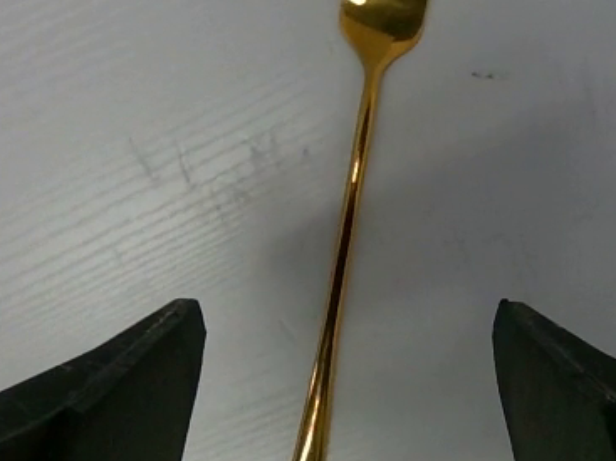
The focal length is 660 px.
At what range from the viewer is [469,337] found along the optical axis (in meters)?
0.191

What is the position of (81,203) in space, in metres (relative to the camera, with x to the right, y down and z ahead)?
(-0.065, -0.008, 0.194)

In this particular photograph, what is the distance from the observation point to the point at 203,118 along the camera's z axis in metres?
0.189

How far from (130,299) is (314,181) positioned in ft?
0.210

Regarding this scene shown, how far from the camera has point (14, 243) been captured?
0.644ft

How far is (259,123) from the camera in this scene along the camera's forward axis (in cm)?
18.8

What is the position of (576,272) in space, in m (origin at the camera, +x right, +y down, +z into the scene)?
(0.077, 0.012, 0.187)

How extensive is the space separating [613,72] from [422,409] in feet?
0.365

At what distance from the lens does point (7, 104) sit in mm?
191

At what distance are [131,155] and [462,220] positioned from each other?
0.315 ft

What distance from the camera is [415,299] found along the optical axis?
19.1 cm

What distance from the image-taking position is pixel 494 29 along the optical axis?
181 mm

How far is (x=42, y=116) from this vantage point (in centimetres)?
19.1

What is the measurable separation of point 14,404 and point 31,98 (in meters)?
0.125
